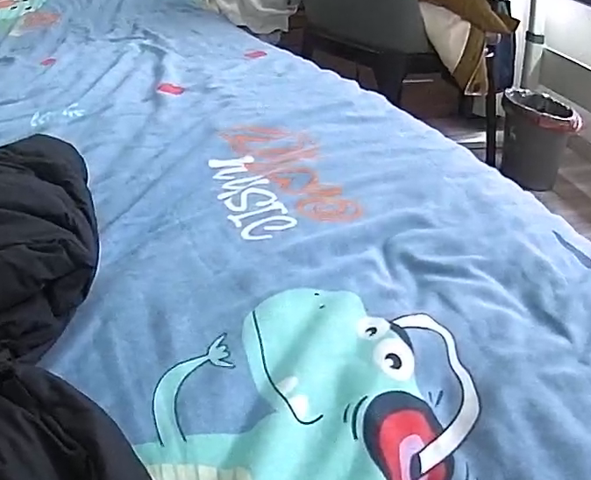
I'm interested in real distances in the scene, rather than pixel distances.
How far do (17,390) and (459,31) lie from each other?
1282 millimetres

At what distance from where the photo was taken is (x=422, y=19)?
123.1 cm

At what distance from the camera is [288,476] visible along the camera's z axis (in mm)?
254

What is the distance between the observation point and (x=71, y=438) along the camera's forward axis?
222 mm

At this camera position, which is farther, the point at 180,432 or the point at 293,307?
the point at 293,307

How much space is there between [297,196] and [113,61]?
61.4 centimetres

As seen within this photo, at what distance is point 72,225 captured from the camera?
0.343 m

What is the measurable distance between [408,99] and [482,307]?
1652mm

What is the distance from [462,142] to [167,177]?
149.2 centimetres

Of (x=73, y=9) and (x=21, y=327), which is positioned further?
(x=73, y=9)

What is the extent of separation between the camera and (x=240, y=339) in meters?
0.326

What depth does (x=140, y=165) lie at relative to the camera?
538 mm

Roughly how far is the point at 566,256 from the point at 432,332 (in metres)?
0.182

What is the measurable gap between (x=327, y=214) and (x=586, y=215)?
1389 mm

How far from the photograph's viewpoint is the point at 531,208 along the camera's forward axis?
0.502 metres

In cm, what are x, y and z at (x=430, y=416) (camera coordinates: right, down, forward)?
(8.2, 9.7, 29.8)

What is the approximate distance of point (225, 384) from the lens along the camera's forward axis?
0.980ft

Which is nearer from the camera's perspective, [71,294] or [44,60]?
[71,294]

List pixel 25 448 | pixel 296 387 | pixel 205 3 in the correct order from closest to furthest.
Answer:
pixel 25 448
pixel 296 387
pixel 205 3

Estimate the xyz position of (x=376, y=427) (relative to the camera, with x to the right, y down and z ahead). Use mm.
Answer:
(47, 98, 280)

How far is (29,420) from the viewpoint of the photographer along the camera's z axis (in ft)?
0.759

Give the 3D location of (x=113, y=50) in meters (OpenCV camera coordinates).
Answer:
(-0.331, -0.393, 0.991)

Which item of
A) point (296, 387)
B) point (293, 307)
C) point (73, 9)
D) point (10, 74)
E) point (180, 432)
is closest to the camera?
point (180, 432)
